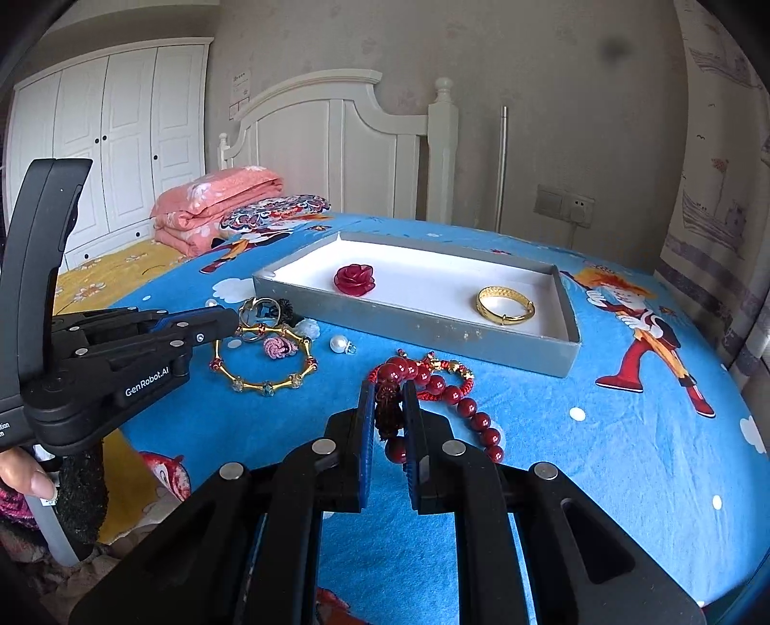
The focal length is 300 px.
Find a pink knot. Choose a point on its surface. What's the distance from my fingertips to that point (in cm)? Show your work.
Where the fingertips would meet: at (389, 399), depth ≈ 12.9 cm
Pink knot: at (276, 345), depth ≈ 21.2 cm
Ahead = object depth − fingertip depth = 21.2 − 12.9 = 8.3 cm
Right of the fingertips ≈ -8.4 cm
Down from the fingertips ≈ -1.6 cm
Distance = √(ahead² + right² + down²) = √(8.3² + (-8.4)² + (-1.6)²) = 11.9 cm
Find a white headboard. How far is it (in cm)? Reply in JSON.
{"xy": [319, 129], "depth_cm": 102.5}
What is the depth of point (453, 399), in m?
0.178
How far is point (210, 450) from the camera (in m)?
0.140
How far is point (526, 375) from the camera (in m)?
0.202
